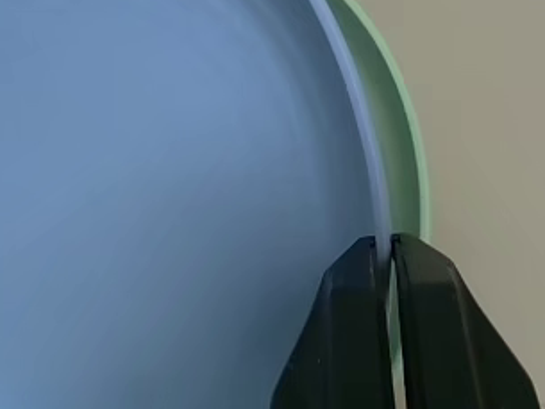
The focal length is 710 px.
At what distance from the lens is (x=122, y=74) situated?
17.3cm

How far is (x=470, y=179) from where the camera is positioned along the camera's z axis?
0.19 metres

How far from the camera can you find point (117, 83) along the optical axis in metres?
0.17

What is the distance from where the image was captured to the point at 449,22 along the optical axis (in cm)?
20.3

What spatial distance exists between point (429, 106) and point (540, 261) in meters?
0.05

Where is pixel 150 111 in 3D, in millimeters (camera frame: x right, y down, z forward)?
(-28, -22, 171)

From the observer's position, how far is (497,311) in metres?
0.18

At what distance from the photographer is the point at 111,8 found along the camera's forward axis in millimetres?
171

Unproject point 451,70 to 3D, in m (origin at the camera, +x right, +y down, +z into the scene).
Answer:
(0.052, -0.039, 0.200)

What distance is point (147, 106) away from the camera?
17.1 centimetres

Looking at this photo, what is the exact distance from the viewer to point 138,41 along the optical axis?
169 mm

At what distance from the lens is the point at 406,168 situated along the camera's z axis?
0.19 metres

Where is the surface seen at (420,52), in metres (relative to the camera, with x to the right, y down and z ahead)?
(0.044, -0.045, 0.205)
